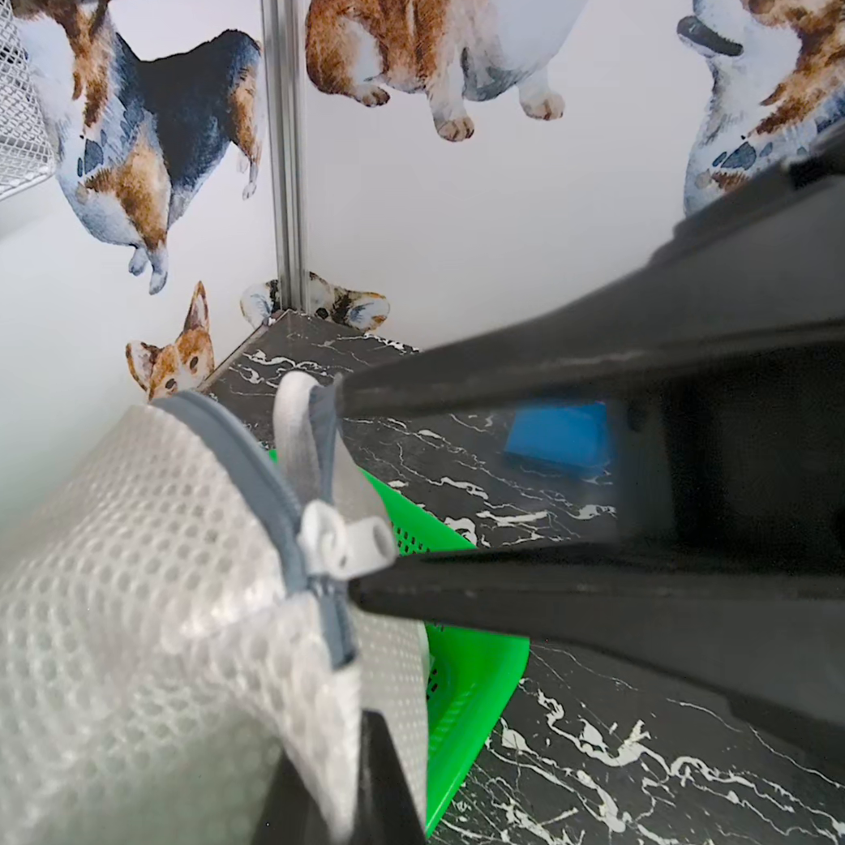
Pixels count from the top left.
| the laundry bag at pixel <87, 631> separation from fingertips (centimetres) | 4.7 |
